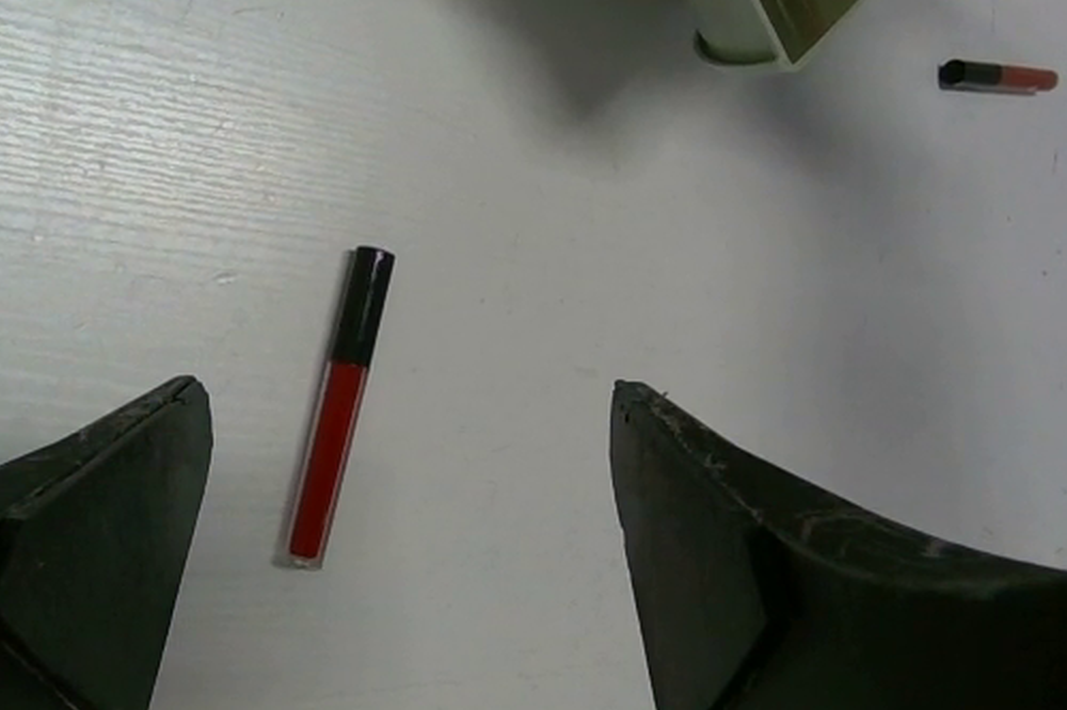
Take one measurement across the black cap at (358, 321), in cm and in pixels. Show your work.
Real size ≈ 3.9 cm
Endpoints: (349, 364), (376, 248)
Size in pixels = √((376 - 349)² + (364 - 248)²) = 119 px
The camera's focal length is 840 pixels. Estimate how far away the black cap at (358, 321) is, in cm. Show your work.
Distance from the camera = focal length · real size / size in pixels = 840 · 3.9 / 119 = 27.5 cm
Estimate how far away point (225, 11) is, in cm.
25.6
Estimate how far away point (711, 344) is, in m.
0.363
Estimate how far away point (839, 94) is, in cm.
40.5
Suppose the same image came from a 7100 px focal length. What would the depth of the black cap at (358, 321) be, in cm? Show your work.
Distance from the camera = focal length · real size / size in pixels = 7100 · 3.9 / 119 = 232.7 cm
